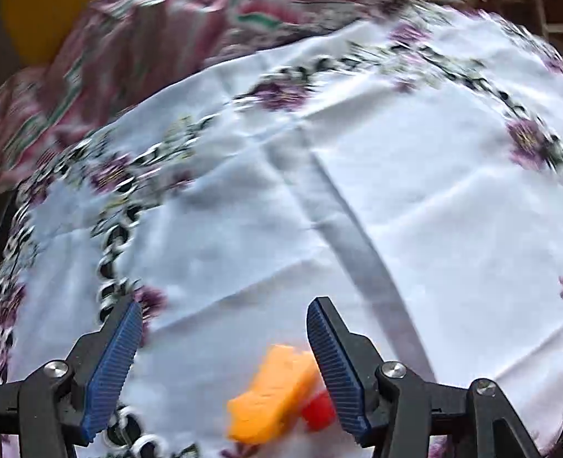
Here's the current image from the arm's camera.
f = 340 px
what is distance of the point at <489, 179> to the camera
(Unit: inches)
9.9 in
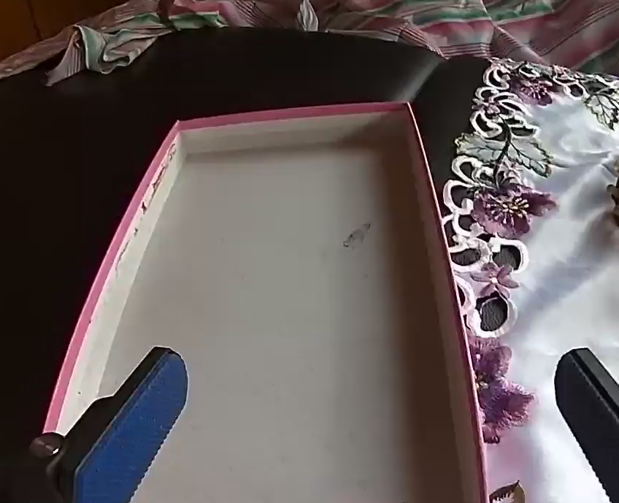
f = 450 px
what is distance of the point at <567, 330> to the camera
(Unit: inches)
8.4 in
